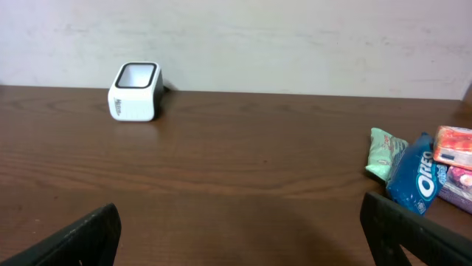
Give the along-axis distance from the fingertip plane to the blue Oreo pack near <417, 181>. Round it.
17 centimetres
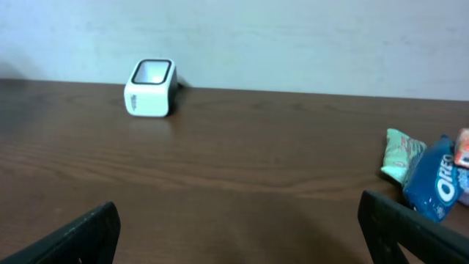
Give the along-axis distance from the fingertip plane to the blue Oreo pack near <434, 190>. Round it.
15 centimetres
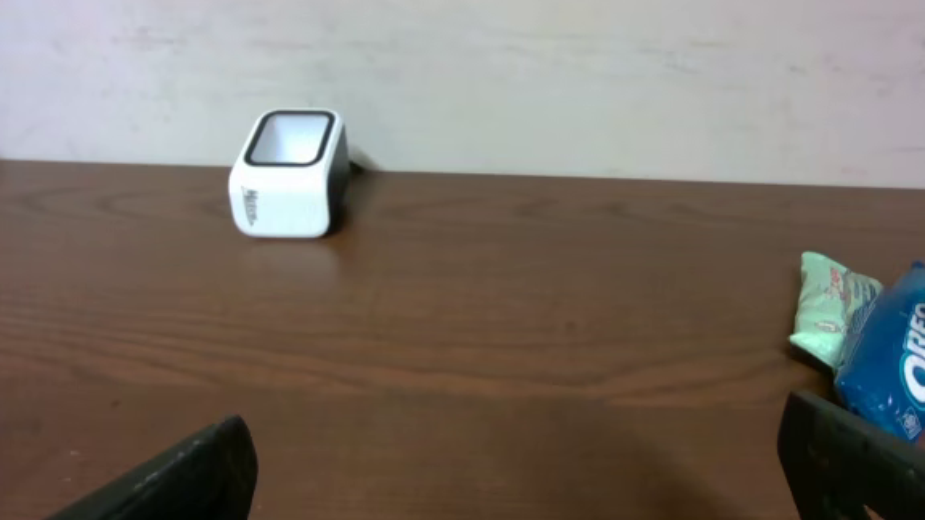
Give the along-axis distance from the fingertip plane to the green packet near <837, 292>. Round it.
25 centimetres
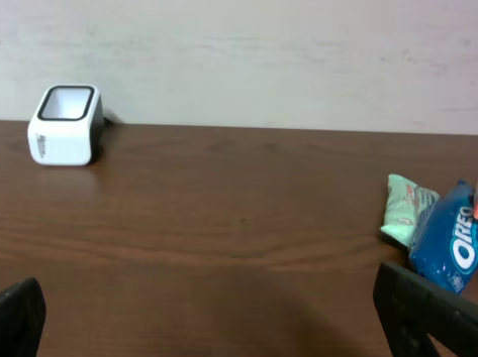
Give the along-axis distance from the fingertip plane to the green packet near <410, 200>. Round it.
25 centimetres
